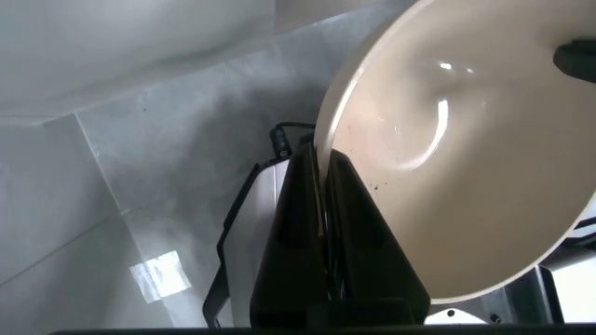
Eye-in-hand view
(1) How far off is pixel <191, 278> from whoever took this picture? A rough figure will do. Tell me briefly.
Solution: Looks like 77 cm.
(2) how far away is pixel <504, 306> from the bowl at <466, 159>
A rough figure will do. Answer in a sentence.
Solution: It comes to 24 cm.
(3) Report the point-to-point distance between pixel <102, 96> and pixel <62, 150>. A rough figure will do. Tell me briefly.
Solution: Roughly 13 cm in a straight line.
(4) Straight-line distance, pixel <191, 278> to pixel <223, 261>? A rough figure will do. Tell me briefly.
Solution: Approximately 31 cm.
(5) Compute the depth of the bowl at <466, 159> in camera coordinates. A rough figure will do. Tell me briefly.
Solution: Looks like 18 cm.
(6) What depth does the camera see pixel <62, 150> at? A rough figure will do. Tell me briefly.
Solution: 57 cm.
(7) Say the depth of pixel <504, 306>. A rough figure will do. Tell me briefly.
Solution: 32 cm.
(8) how far away is pixel <242, 159> from pixel <177, 109>
A rough figure will do. Answer in a sentence.
Solution: My estimate is 17 cm.
